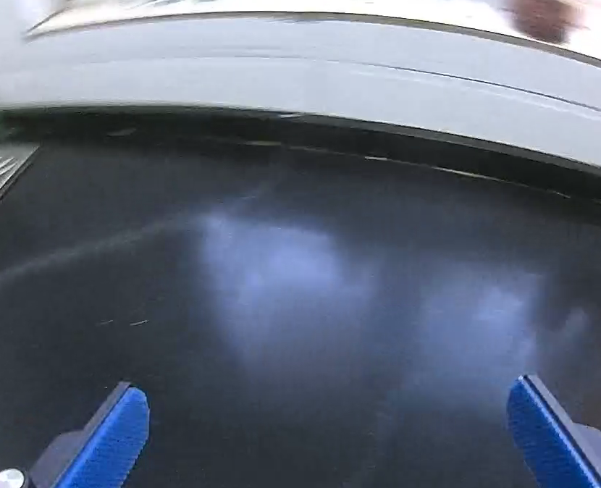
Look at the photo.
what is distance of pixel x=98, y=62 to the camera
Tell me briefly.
0.532 m from the camera.

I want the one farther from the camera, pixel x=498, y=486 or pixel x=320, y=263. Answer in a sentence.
It would be pixel x=320, y=263.

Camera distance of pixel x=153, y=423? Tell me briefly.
Maybe 0.320 m.

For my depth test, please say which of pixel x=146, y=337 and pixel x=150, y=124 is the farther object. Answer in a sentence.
Pixel x=150, y=124 is further away.

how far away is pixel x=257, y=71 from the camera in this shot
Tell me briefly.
0.491 m.

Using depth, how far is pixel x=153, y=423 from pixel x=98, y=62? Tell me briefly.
0.473 m

